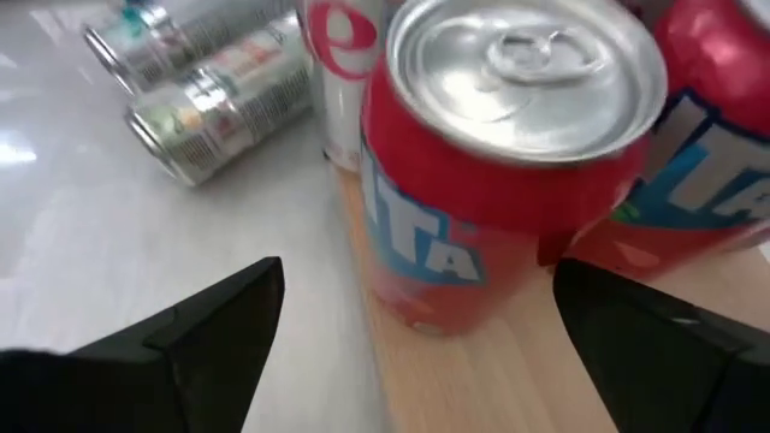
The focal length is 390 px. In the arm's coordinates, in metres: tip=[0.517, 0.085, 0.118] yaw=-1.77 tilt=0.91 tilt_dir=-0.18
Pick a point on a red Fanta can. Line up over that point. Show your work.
Red Fanta can: at (505, 181)
Where the gripper would land: (419, 283)
Error right in the picture ≈ 0.014 m
Error up in the picture ≈ 0.003 m
Picture right, in the arm's axes = (cos(yaw), sin(yaw)) = (cos(-1.77), sin(-1.77)) = (-0.198, -0.980)
Picture up, in the arm's axes = (-sin(yaw), cos(yaw)) = (0.980, -0.198)
Move = error right × picture right + error up × picture up = 0.014 × (-0.198, -0.980) + 0.003 × (0.980, -0.198) = (0.000, -0.014) m
Target = tip + move = (0.517, 0.085) + (0.000, -0.014) = (0.517, 0.071) m
Length of the move = √(0.000² + (-0.014)²) = 0.014 m
Lined up already (within 0.02 m)? 0.014 < 0.02, so yes
